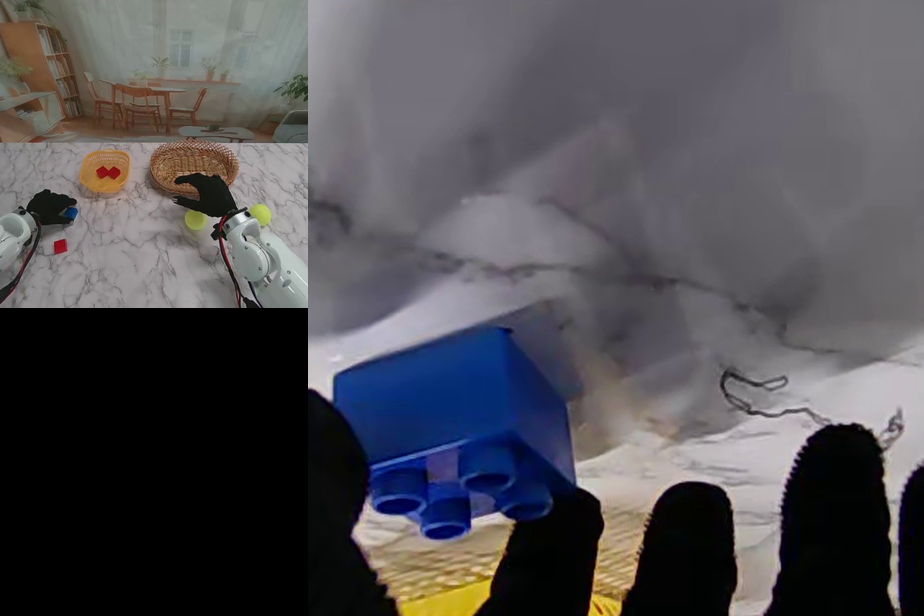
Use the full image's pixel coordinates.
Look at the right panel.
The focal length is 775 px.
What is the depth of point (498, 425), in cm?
11.9
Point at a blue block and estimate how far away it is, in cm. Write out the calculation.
Position in the image: (454, 422)
Opposite edges: (430, 340), (487, 516)
Apparent span = √((487 − 430)² + (516 − 340)²) = 185 px
Physical span ≈ 3.1 cm
Depth = focal length × physical span / apparent span = 775 × 3.1 / 185 = 13.0 cm
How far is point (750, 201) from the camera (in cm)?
11.0
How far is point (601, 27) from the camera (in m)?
0.082
